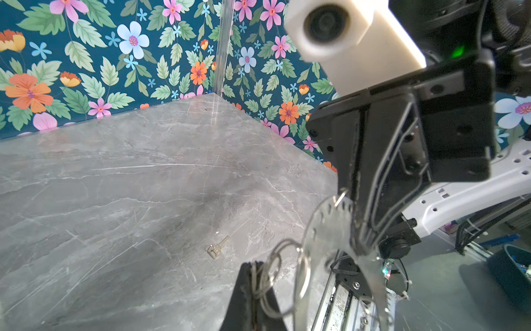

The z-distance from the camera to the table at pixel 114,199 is 378 millimeters.
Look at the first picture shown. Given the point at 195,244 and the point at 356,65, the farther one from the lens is the point at 195,244.
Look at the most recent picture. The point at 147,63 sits 595 millimeters from the camera.
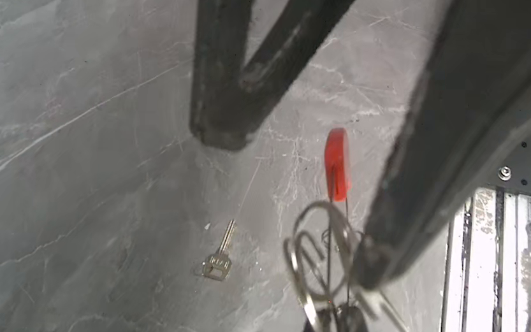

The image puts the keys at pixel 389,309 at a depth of 366 millimeters.
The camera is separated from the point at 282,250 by 423 millimeters.
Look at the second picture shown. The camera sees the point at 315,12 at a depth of 103 millimeters.
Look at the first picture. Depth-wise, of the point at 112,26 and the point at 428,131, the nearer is the point at 428,131.
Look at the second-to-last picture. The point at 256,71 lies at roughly 753 millimeters from the camera.
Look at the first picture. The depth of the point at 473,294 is 438 millimeters.
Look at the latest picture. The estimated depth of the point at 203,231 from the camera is 445 millimeters.
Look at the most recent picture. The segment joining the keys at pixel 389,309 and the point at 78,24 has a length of 494 millimeters.
